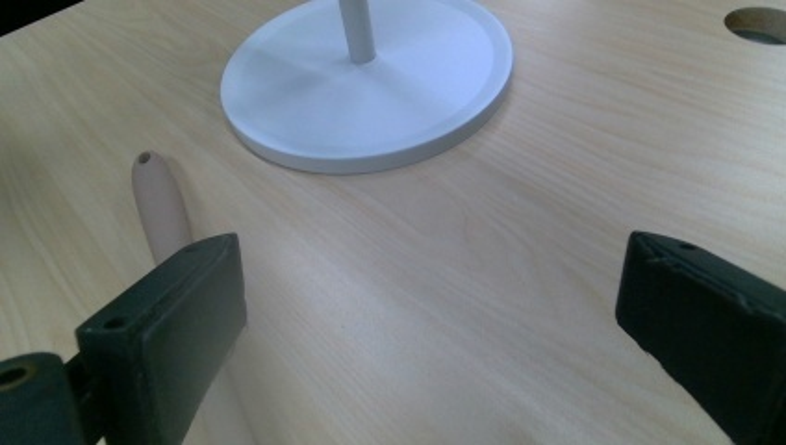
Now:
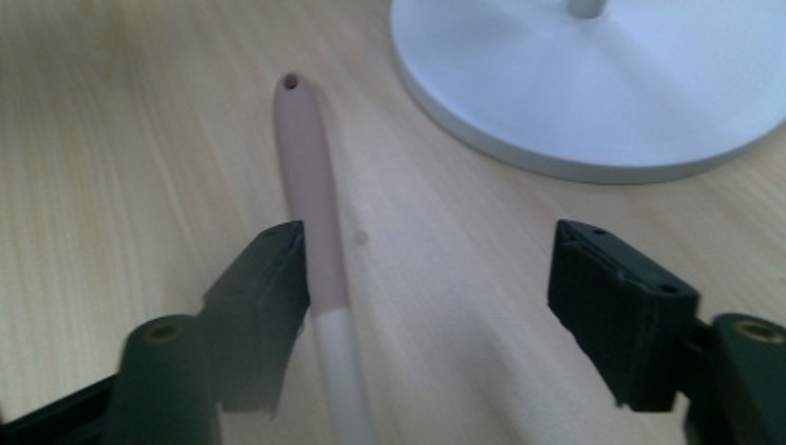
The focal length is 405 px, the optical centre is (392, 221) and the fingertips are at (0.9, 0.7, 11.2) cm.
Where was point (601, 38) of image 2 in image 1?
[376, 73]
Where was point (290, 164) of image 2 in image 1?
[148, 216]
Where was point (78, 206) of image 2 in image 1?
out of view
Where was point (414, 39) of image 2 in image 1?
[242, 106]
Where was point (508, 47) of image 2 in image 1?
[311, 94]
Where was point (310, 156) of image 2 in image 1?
[165, 207]
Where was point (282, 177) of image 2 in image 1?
[144, 228]
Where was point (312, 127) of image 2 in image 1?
[164, 185]
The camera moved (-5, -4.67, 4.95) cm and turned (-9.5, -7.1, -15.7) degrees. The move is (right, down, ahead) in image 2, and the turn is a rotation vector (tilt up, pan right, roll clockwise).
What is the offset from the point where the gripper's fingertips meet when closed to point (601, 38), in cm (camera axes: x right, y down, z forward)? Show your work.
Same point in image 1: (376, 73)
Lens distortion: small
With the camera's turn undone = (376, 73) rotated by (9.5, 7.1, 15.7) degrees = (481, -1)
Shift in x = 481 - 601 = -120 px
Pixels from centre = 481 - 392 = 89 px
Depth = (focal length · move right - pixels from centre · move ahead) / shift = (405 · (-5) - 89 · 4.95) / (-120) = (-2025 - 440.55) / (-120) = -2465.55 / (-120) = 20.5 cm
Right of the camera ≈ 10.7 cm
Down from the camera ≈ -9.4 cm
Offset = (right, down, depth) - fingertips = (10.7, -9.4, 20.5) - (0.9, 0.7, 11.2) = (9.8, -10.1, 9.3) cm
Is that point where the fingertips would close? no
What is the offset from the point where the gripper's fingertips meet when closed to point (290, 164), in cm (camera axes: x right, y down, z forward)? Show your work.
Same point in image 1: (148, 216)
Lens distortion: small
With the camera's turn undone = (148, 216) rotated by (9.5, 7.1, 15.7) degrees = (225, 94)
Shift in y = 94 - 164 = -70 px
Pixels from centre = 94 - 221 = -127 px
Depth = (focal length · move down - pixels from centre · move ahead) / shift = (405 · (-4.67) - (-127) · 4.95) / (-70) = (-1891.35 - (-628.65)) / (-70) = -1262.7 / (-70) = 18.0 cm
Right of the camera = (x - centre x) · depth / focal length = (290 - 392) · 18.0 / 405 = -4.5 cm
Down from the camera = (y - centre y) · depth / focal length = (164 - 221) · 18.0 / 405 = -2.5 cm
Offset = (right, down, depth) - fingertips = (-4.5, -2.5, 18.0) - (0.9, 0.7, 11.2) = (-5.4, -3.2, 6.8) cm
Is that point where the fingertips would close? no
